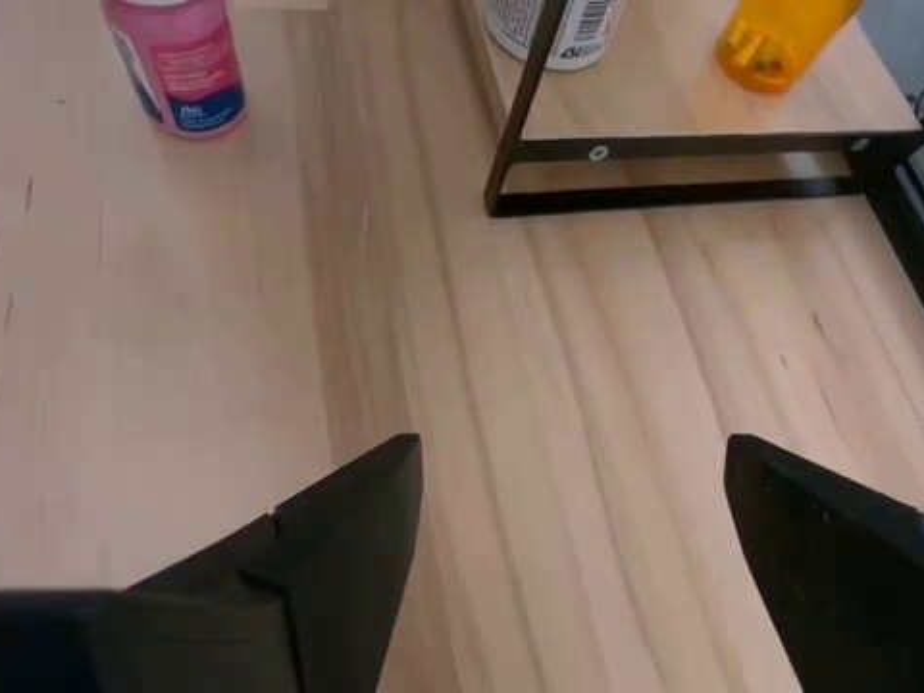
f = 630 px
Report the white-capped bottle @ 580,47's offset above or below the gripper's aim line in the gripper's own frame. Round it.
8 centimetres up
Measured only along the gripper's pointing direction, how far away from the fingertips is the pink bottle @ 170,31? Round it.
approximately 13 centimetres
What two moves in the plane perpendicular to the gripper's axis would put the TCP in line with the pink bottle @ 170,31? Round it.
13 centimetres left, then 8 centimetres up
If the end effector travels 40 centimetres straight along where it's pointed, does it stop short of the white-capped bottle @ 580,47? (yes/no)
no
